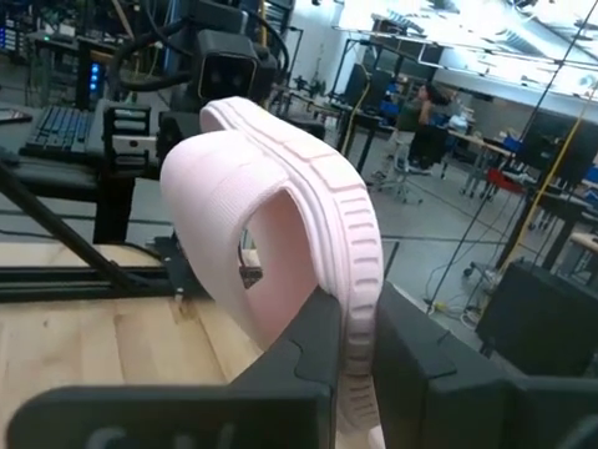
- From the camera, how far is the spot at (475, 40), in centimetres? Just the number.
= 495.6
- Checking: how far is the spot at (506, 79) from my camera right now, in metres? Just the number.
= 4.812
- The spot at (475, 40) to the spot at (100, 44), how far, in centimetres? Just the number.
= 424.8
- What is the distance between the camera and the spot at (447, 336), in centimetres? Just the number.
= 7.3
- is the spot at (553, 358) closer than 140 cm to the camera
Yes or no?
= no
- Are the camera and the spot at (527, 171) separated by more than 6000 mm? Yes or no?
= no
